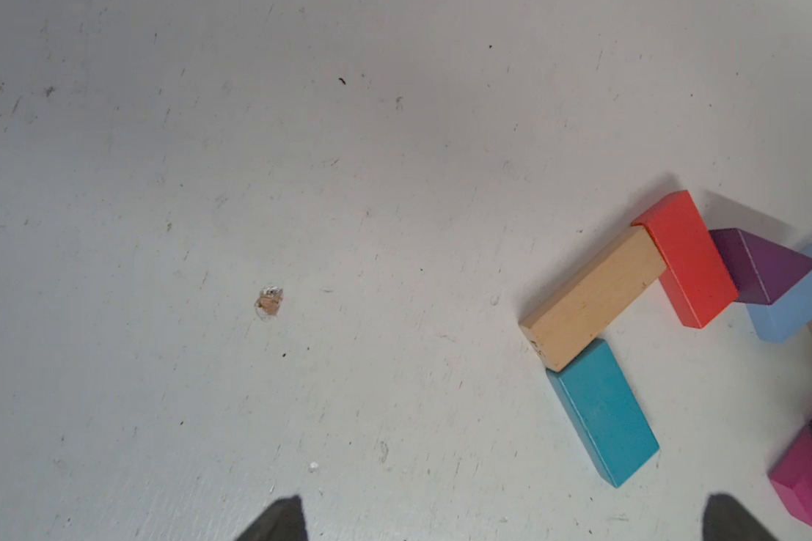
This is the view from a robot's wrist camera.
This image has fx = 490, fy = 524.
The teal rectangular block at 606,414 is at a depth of 23.2 centimetres.
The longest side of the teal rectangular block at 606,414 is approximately 6.0 centimetres.
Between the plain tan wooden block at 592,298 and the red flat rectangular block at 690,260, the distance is 5.9 centimetres.
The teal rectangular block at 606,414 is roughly 3.2 centimetres across.
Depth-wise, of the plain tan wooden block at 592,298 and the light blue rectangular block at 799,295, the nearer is the plain tan wooden block.
